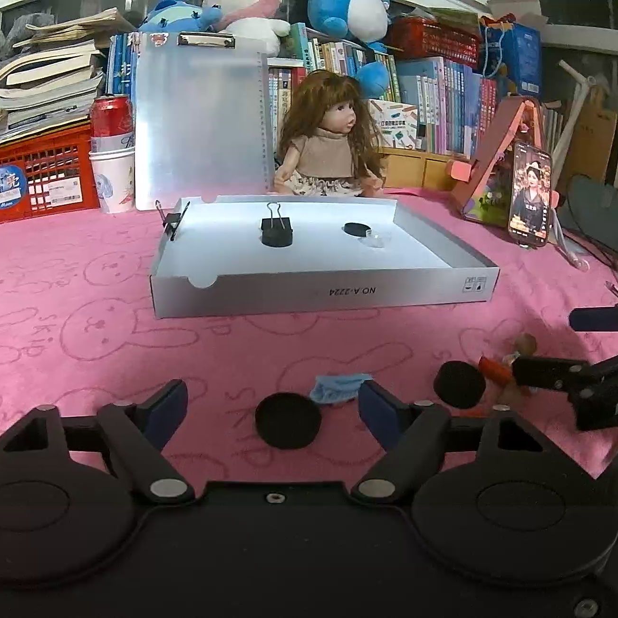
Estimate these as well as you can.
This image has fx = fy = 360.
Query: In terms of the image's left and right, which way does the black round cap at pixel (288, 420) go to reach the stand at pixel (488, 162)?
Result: right
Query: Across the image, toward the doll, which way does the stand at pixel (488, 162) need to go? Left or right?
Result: left
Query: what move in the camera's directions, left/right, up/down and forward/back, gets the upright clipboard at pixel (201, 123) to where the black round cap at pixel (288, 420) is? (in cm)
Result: 12.2 centimetres to the right, 33.8 centimetres down and 33.3 centimetres back
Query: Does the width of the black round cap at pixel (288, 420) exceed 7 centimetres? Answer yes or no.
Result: no
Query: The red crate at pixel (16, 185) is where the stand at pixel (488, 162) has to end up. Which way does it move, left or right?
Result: left
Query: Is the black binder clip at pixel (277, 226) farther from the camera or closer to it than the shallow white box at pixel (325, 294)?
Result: farther
